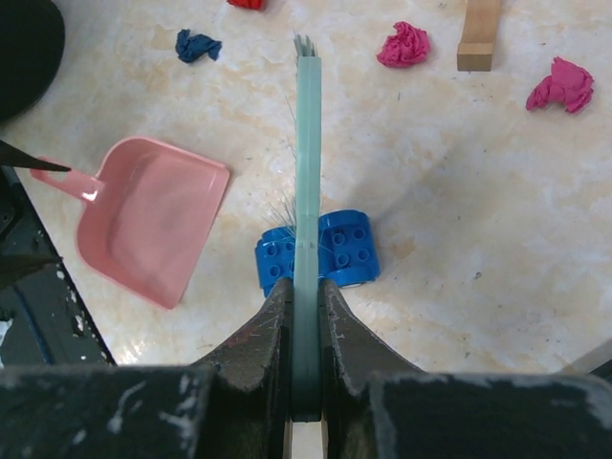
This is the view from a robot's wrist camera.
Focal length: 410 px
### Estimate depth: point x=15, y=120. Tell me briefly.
Depth: 52.9cm.

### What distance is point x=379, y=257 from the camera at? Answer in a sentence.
It's 32.2cm away.

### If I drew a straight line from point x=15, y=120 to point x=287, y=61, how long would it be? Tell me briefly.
roughly 37.6cm

